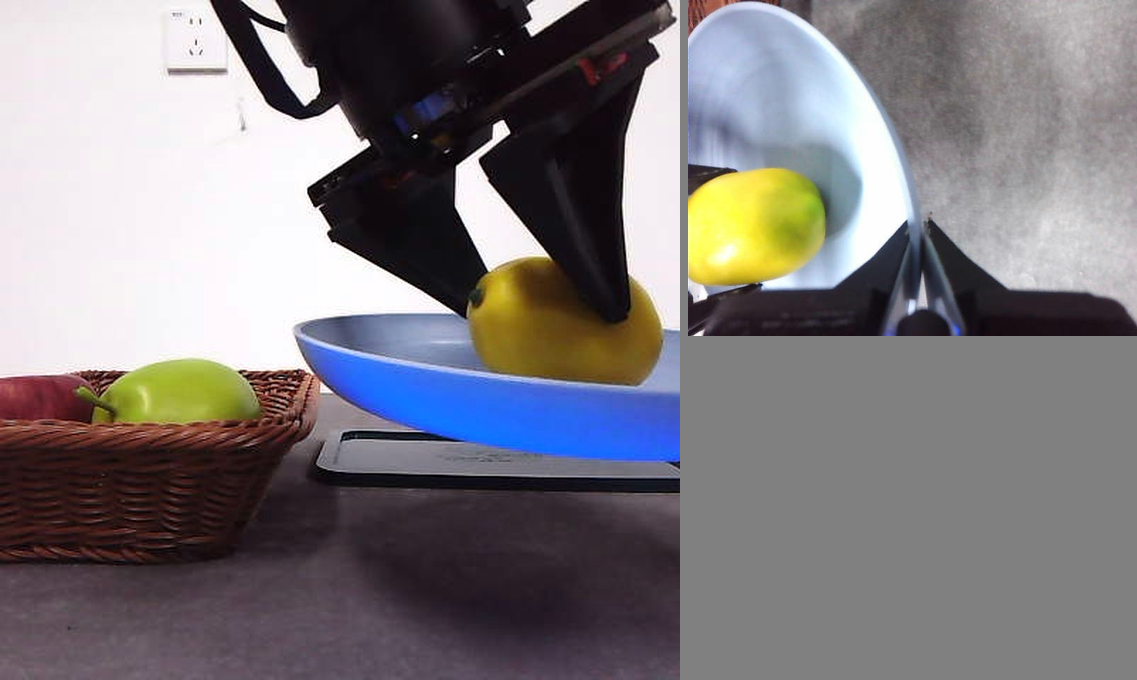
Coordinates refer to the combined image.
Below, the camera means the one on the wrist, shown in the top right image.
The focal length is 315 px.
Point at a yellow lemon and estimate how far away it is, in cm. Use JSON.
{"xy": [752, 224], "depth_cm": 14.9}
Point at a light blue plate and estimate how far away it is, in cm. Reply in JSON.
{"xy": [773, 84], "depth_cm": 17.4}
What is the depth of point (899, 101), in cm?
23.1
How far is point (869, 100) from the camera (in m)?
0.111
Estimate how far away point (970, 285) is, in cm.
8.1
